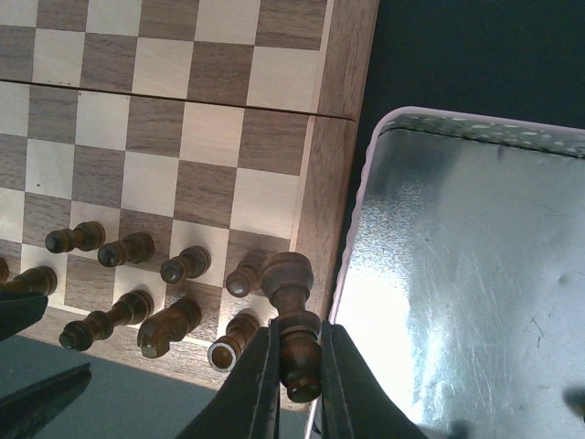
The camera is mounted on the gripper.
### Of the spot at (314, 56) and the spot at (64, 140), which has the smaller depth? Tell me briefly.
The nearer one is the spot at (314, 56).

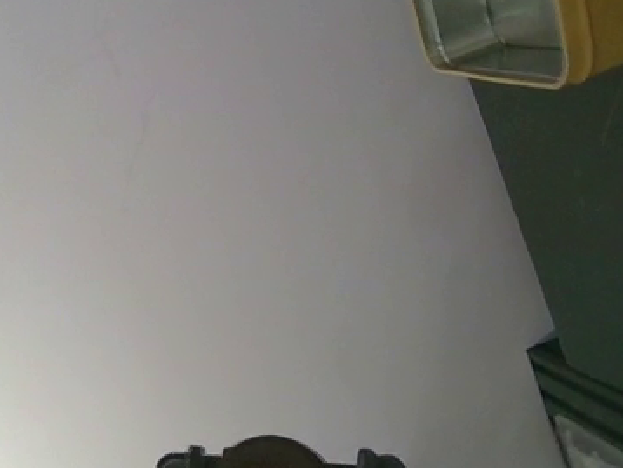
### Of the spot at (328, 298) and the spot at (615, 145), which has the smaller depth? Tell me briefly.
The nearer one is the spot at (615, 145).

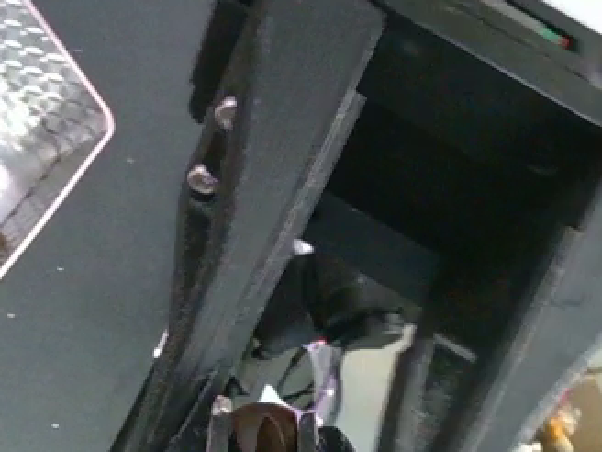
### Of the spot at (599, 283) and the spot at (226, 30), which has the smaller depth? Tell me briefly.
The nearer one is the spot at (599, 283).

